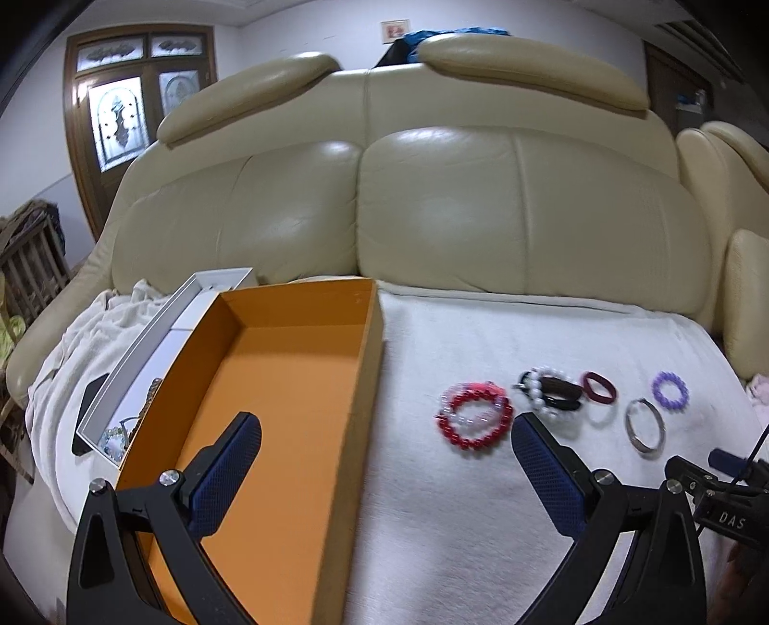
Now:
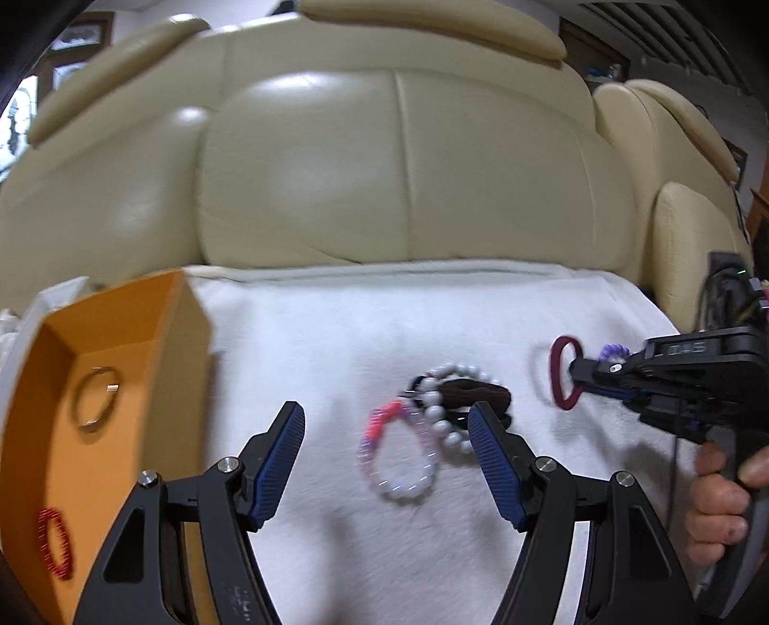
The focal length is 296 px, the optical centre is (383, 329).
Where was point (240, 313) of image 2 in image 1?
[400, 316]
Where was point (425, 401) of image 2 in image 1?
[529, 386]
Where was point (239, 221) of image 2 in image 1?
[394, 247]
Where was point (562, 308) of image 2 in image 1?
[633, 341]
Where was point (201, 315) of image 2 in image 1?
[380, 314]
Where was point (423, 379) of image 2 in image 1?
[529, 373]
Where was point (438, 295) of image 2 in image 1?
[542, 321]
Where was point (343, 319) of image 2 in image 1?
[476, 331]
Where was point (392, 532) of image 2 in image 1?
[497, 466]
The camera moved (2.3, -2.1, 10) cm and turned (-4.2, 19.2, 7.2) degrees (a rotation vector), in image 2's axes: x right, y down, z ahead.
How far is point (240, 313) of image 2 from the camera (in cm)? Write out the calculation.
Same point in image 1: (400, 316)
Lens distortion: too large to triangulate
Depth ≈ 24.2 cm
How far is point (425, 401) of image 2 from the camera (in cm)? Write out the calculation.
Same point in image 1: (529, 386)
Lens distortion: too large to triangulate
Depth ≈ 16.5 cm
